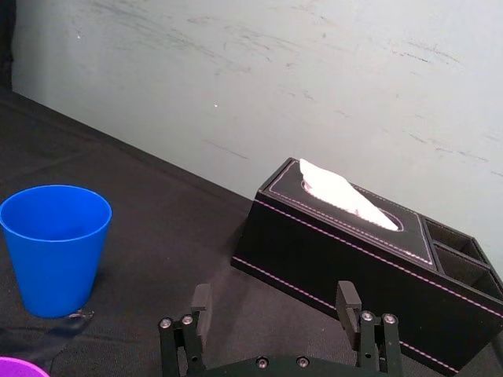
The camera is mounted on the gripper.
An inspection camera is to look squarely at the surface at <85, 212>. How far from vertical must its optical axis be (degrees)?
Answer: 82°
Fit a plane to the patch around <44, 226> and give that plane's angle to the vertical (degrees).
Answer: 15°
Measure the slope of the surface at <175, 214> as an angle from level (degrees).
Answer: 0°
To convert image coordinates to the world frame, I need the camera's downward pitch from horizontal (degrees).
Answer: 27°
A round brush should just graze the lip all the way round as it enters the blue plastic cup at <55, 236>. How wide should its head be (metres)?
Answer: 0.06m
